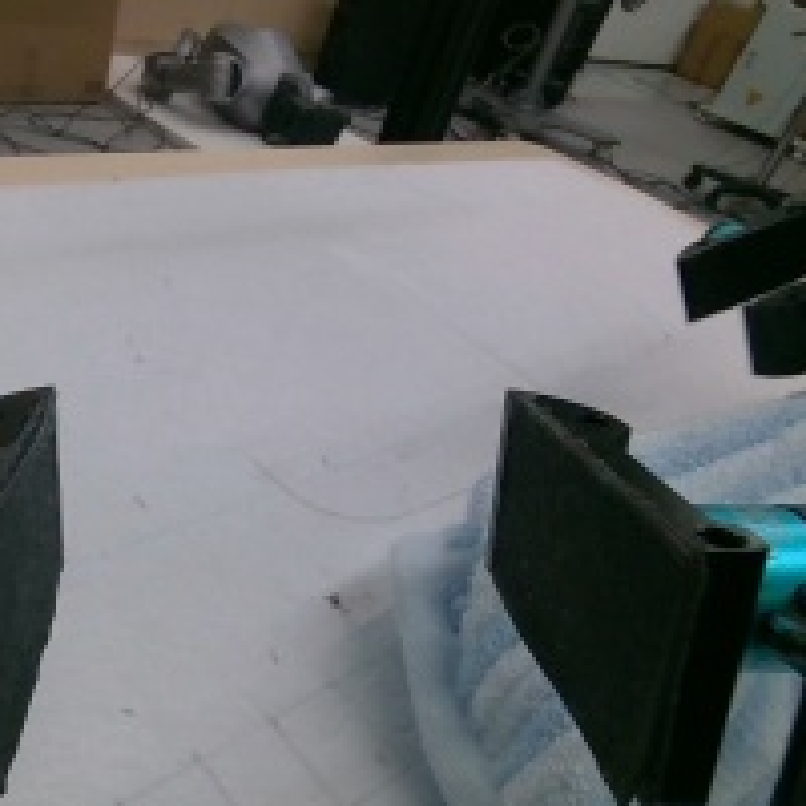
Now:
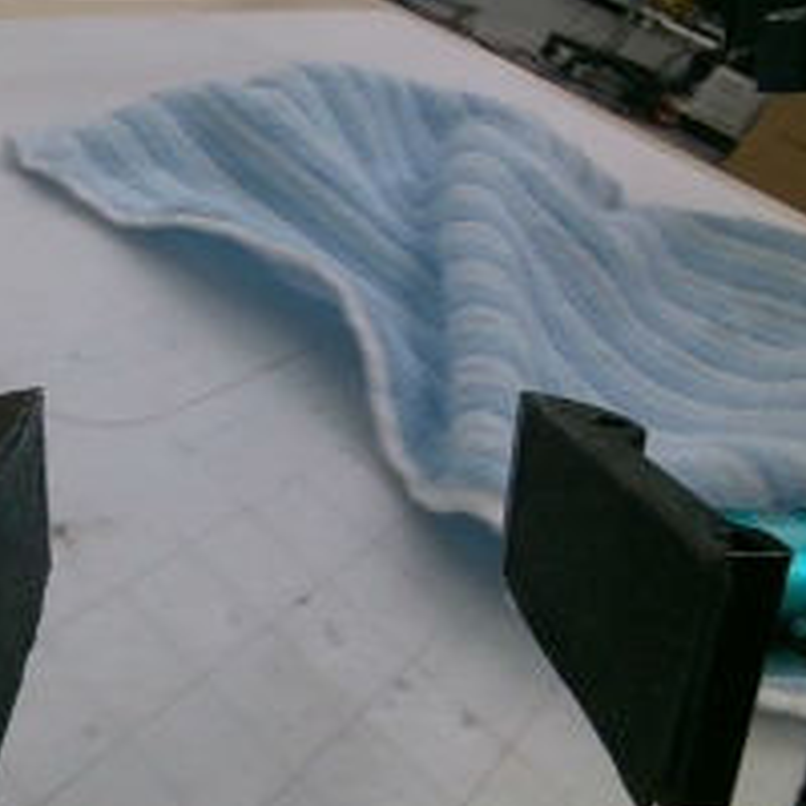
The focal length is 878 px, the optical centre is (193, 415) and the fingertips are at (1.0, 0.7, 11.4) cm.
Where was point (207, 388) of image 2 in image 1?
[439, 496]
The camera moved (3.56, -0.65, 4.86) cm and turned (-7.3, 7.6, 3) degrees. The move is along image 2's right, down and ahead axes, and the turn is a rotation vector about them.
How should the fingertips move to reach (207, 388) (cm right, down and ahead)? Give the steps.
In image 1: (439, 496)
Lens distortion: small
Corrected for the turn = (439, 496) rotated by (7.3, -7.6, -3) degrees = (317, 374)
Shift in x = 317 - 207 = 110 px
Pixels from centre = 317 - 193 = 124 px
Depth = (focal length * move right - pixels from centre * move ahead) / shift = (878 * 3.56 - 124 * 4.86) / 110 = (3125.68 - 602.64) / 110 = 2523.04 / 110 = 22.9 cm
Right of the camera = (x - centre x) * depth / focal length = (207 - 193) * 22.9 / 878 = 0.4 cm
Down from the camera = (y - centre y) * depth / focal length = (388 - 415) * 22.9 / 878 = -0.7 cm
From the fingertips = (right, down, depth) - fingertips = (0.4, -0.7, 22.9) - (1.0, 0.7, 11.4) = (-0.6, -1.4, 11.5) cm
If I closed now, would that point be between the fingertips? no
